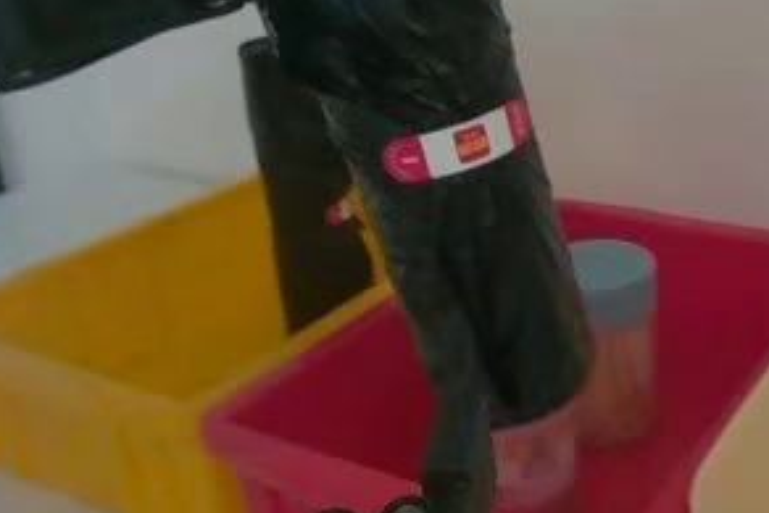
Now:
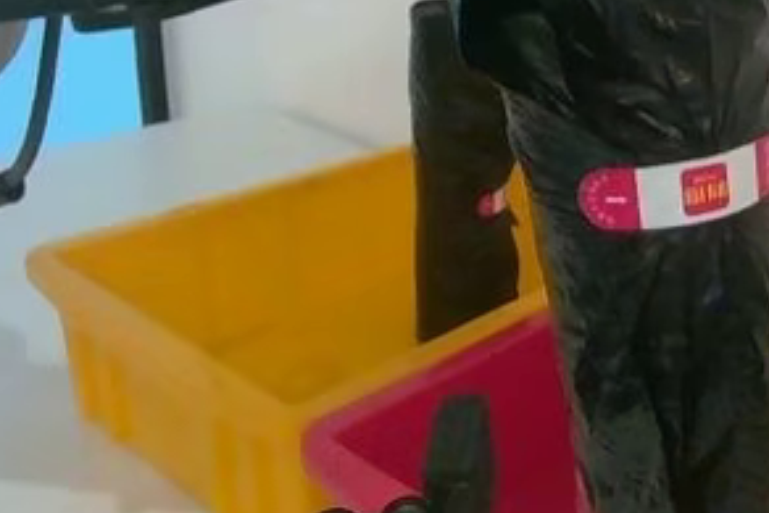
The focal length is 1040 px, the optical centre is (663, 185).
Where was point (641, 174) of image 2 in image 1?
[424, 139]
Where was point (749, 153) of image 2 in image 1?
[500, 115]
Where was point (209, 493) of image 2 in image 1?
[120, 499]
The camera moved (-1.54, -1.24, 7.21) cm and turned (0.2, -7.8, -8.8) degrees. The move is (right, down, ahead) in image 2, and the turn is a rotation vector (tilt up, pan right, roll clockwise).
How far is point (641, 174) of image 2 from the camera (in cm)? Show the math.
Match in image 1: (424, 139)
Lens distortion: small
Corrected for the turn = (424, 139) rotated by (-0.2, 7.8, 8.8) degrees = (578, 119)
Parallax in x = 578 - 641 = -63 px
Pixels from centre = 578 - 663 = -85 px
Depth = (focal length × move right - pixels from centre × move ahead) / parallax = (1040 × (-1.54) - (-85) × 7.21) / (-63) = (-1601.6 - (-612.85)) / (-63) = -988.75 / (-63) = 15.7 cm
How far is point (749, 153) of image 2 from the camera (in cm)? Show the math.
Match in image 1: (500, 115)
Lens distortion: small
Corrected for the turn = (500, 115) rotated by (-0.2, 7.8, 8.8) degrees = (655, 106)
Parallax in x = 655 - 749 = -94 px
Pixels from centre = 655 - 663 = -8 px
Depth = (focal length × move right - pixels from centre × move ahead) / parallax = (1040 × (-1.54) - (-8) × 7.21) / (-94) = (-1601.6 - (-57.68)) / (-94) = -1543.92 / (-94) = 16.4 cm
